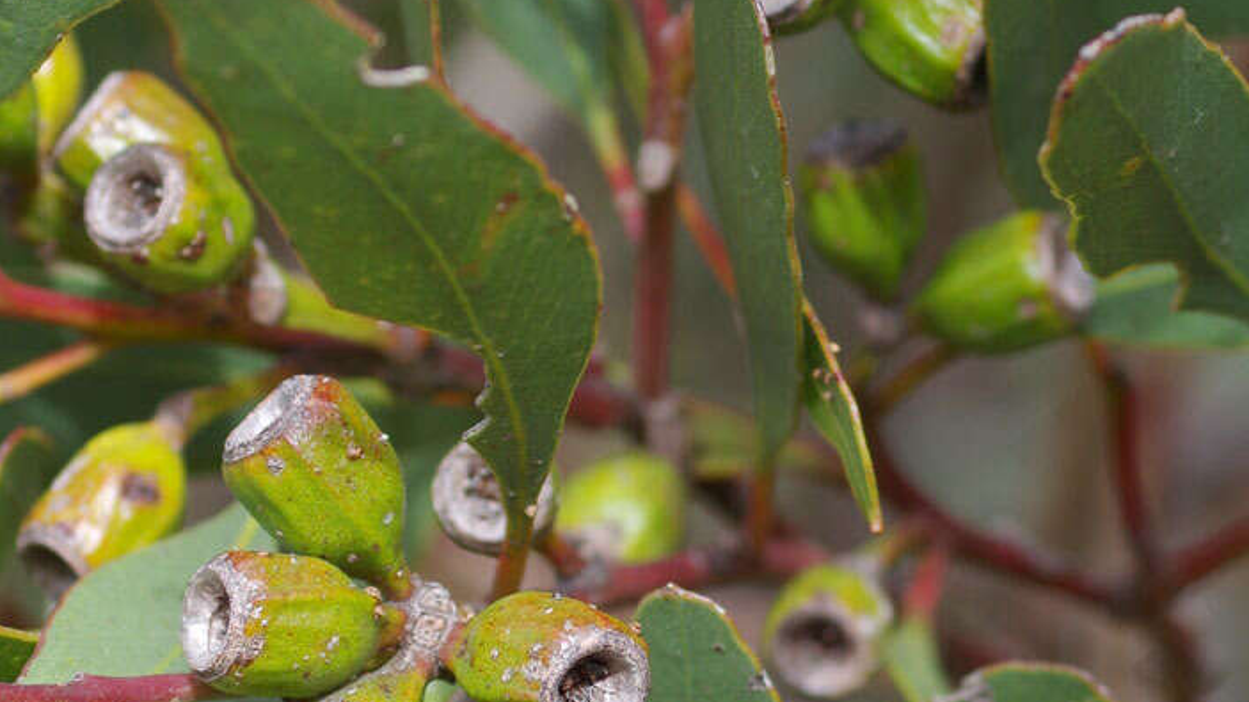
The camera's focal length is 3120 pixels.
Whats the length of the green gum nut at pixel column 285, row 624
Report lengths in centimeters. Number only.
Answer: 1
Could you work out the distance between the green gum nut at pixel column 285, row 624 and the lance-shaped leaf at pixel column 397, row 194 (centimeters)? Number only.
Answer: 2
